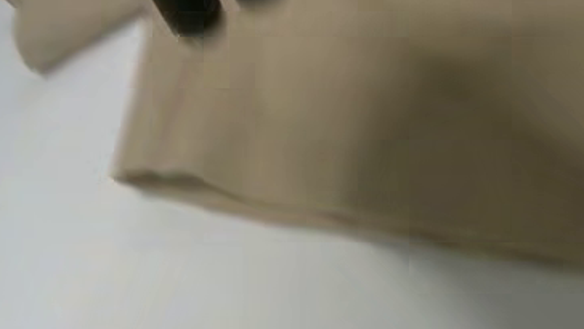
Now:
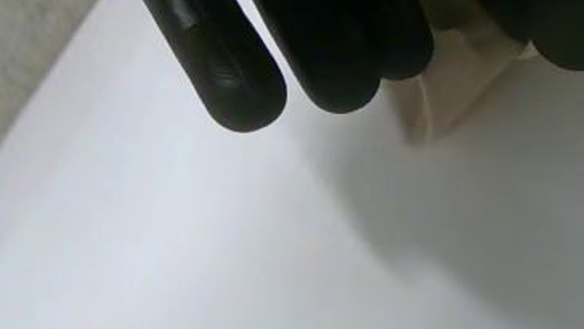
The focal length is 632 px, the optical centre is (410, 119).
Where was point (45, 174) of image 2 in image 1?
out of view
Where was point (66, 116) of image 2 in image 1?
out of view
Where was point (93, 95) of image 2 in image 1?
out of view
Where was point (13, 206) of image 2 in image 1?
out of view
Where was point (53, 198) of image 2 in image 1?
out of view
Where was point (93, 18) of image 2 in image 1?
out of view
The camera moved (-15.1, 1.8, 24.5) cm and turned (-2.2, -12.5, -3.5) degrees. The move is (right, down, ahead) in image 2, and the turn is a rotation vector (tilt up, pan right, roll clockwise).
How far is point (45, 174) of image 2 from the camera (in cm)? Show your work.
In image 1: out of view, so can't triangulate
Depth by eye ≈ 42.4 cm
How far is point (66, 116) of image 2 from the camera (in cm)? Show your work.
In image 1: out of view, so can't triangulate
Depth by eye ≈ 44.4 cm
